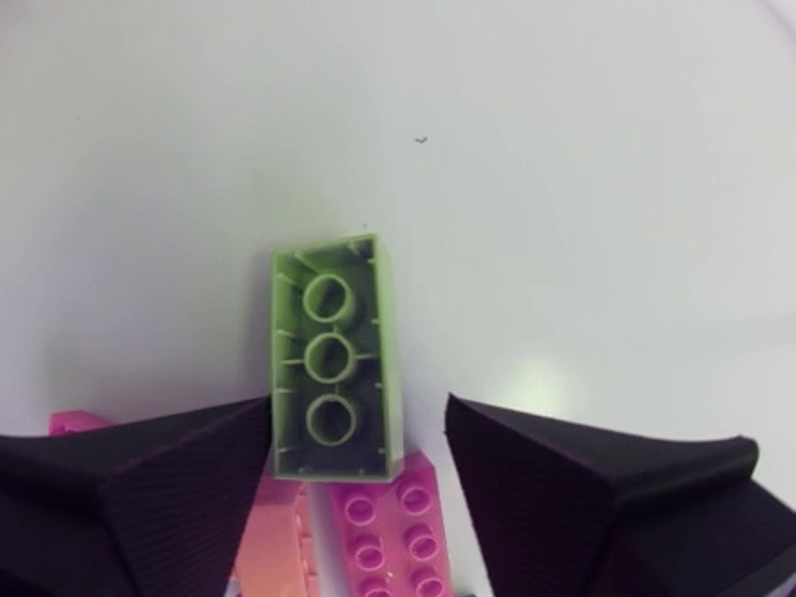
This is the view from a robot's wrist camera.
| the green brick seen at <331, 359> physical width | 33 mm |
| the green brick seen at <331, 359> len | 65 mm |
